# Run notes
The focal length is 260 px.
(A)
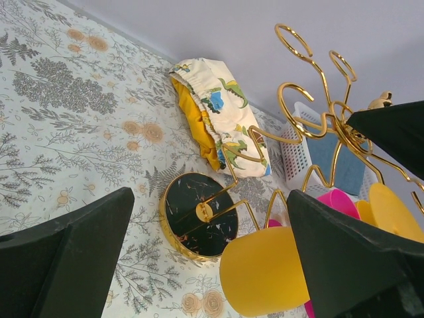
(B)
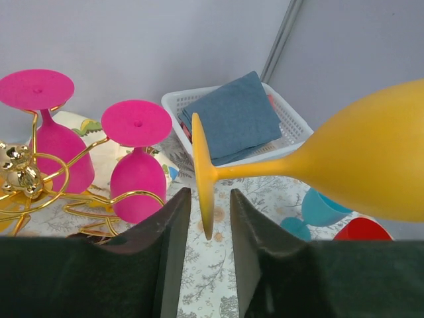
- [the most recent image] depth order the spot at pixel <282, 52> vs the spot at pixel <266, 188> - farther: spot at pixel <282, 52>
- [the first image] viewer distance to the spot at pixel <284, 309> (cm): 23.6
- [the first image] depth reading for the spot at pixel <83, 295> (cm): 9.5
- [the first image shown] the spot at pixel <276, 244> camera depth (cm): 23.4
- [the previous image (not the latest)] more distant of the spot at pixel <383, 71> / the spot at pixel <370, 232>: spot at pixel <383, 71>
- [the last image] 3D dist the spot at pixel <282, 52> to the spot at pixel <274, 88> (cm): 12.3
